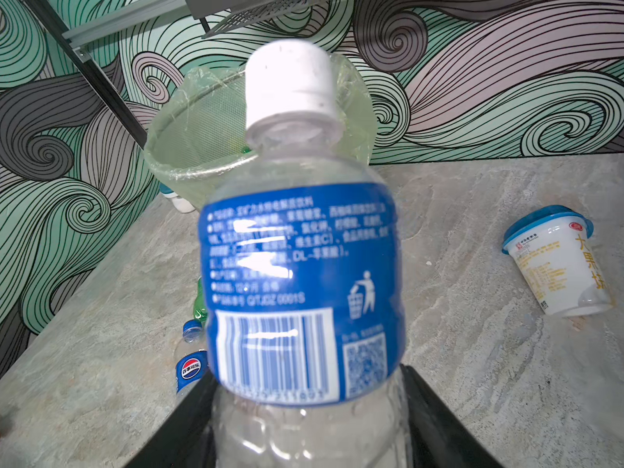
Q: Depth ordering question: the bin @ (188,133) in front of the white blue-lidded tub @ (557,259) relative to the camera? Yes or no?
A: no
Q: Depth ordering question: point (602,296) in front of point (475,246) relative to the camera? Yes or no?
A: yes
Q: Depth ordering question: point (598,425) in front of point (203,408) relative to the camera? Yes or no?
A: no
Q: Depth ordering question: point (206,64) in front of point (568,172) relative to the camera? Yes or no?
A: no
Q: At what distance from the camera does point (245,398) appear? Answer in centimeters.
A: Somewhere near 7.0 cm.
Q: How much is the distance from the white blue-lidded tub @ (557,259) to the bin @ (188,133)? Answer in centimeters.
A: roughly 50.8 cm
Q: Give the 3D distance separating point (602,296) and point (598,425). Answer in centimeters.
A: About 12.4 cm, straight-line.
